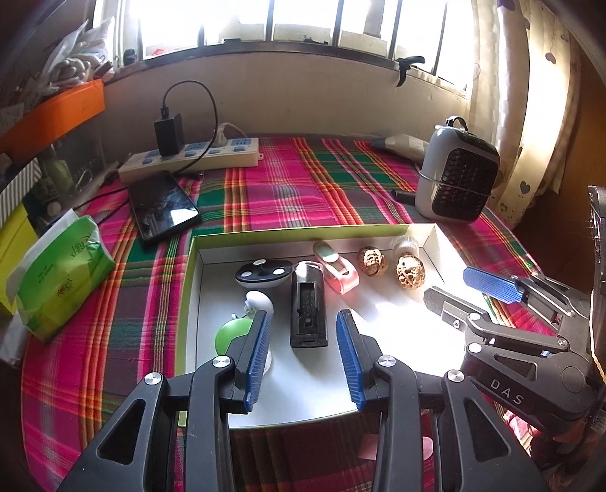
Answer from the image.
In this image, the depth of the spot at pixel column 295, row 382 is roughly 14.3 centimeters.
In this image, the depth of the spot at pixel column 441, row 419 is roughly 5.5 centimeters.
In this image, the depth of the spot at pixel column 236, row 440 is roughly 11.1 centimeters.
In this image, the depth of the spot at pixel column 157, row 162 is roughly 30.4 centimeters.
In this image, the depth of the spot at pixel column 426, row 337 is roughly 17.0 centimeters.
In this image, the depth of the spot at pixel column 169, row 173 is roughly 30.3 centimeters.
